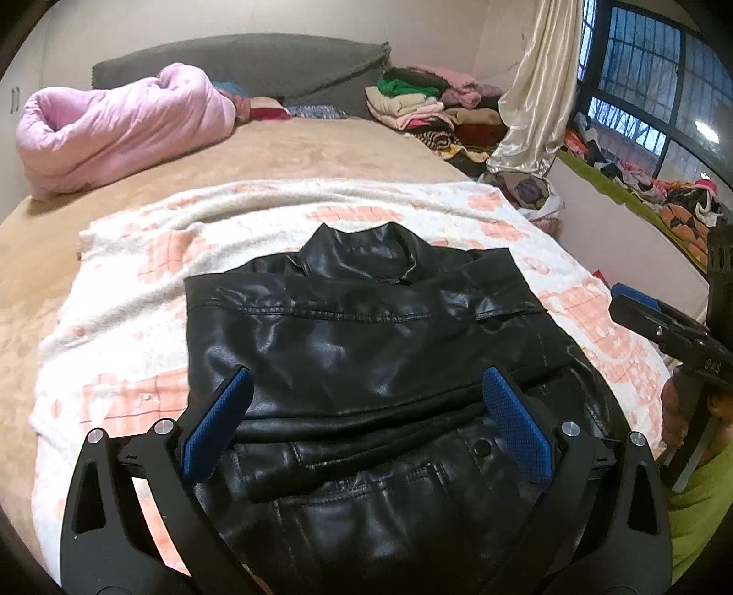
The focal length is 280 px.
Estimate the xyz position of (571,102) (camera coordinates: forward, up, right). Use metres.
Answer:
(1.157, 1.242, 1.354)

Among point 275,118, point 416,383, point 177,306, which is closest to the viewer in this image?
point 416,383

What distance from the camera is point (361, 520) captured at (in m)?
0.148

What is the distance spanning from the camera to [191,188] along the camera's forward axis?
1.732 ft

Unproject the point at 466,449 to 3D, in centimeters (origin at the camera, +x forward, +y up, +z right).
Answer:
(20.2, -13.5, 8.6)

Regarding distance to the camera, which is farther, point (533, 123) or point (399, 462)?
point (533, 123)

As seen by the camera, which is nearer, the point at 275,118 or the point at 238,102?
the point at 238,102

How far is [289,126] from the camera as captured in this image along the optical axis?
116.6 cm

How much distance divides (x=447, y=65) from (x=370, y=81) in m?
0.810

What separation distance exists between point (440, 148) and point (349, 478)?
5.597ft

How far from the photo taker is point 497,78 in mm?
1540

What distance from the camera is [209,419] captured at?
72 mm

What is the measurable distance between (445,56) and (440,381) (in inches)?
102.34

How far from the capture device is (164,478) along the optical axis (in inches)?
1.73

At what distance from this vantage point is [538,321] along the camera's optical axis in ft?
0.966

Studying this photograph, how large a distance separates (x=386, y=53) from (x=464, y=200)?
1.684 metres

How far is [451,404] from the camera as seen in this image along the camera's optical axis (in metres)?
0.221
